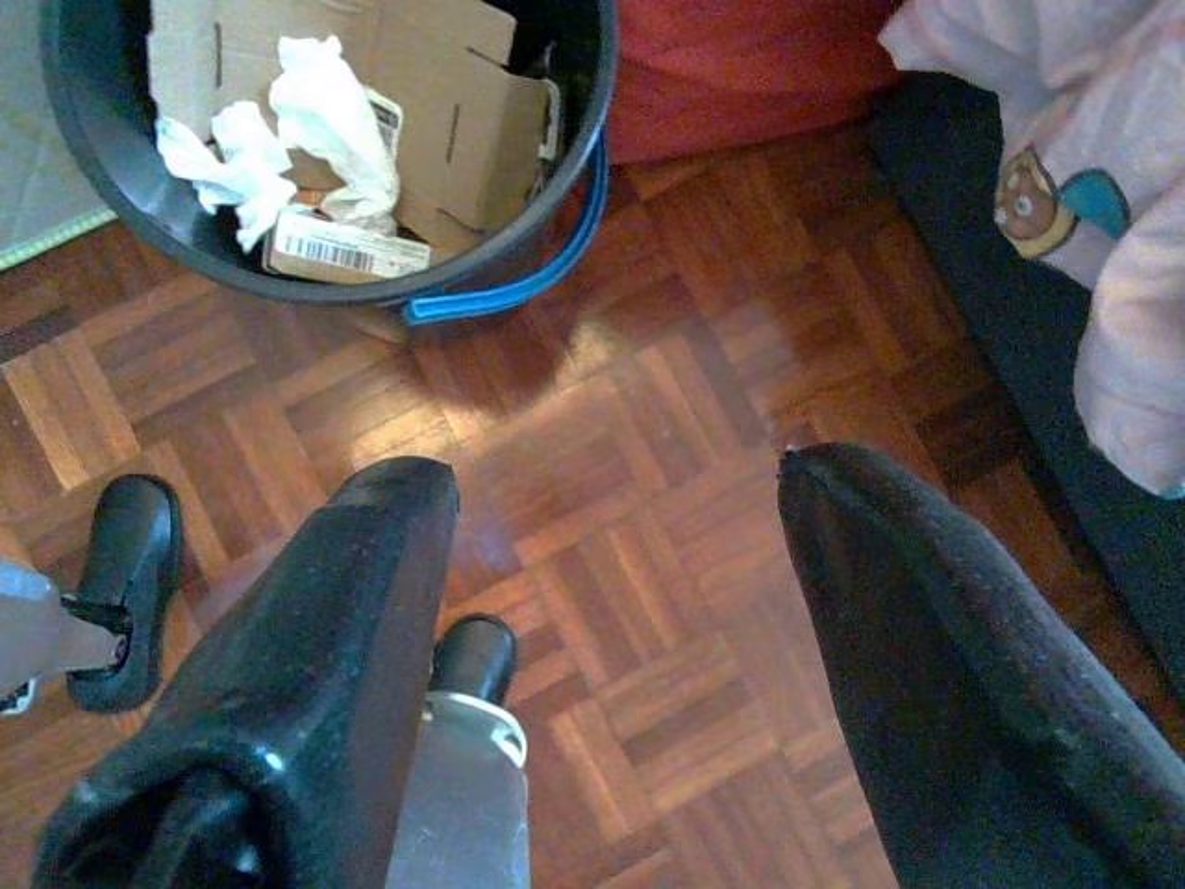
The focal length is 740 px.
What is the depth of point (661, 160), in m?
0.660
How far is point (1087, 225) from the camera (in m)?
0.414
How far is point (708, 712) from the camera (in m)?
0.660
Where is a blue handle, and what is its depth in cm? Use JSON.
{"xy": [450, 306], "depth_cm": 43.4}
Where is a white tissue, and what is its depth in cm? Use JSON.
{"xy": [323, 110], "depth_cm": 49.3}
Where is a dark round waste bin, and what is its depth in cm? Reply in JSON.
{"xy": [93, 37], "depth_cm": 40.4}
